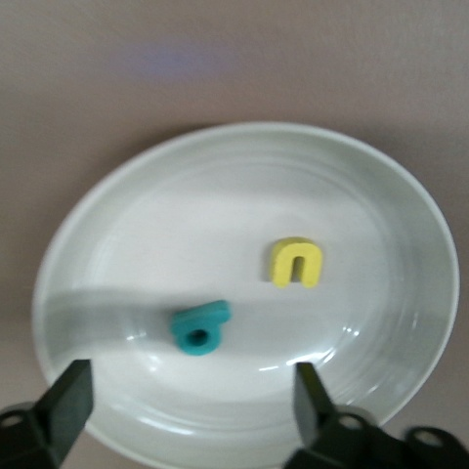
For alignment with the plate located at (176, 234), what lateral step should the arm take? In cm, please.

Left by 1.0 cm.

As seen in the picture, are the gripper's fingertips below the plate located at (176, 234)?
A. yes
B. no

A

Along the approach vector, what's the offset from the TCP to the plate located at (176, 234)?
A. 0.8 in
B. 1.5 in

A

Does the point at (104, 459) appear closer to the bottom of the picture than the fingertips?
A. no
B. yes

B

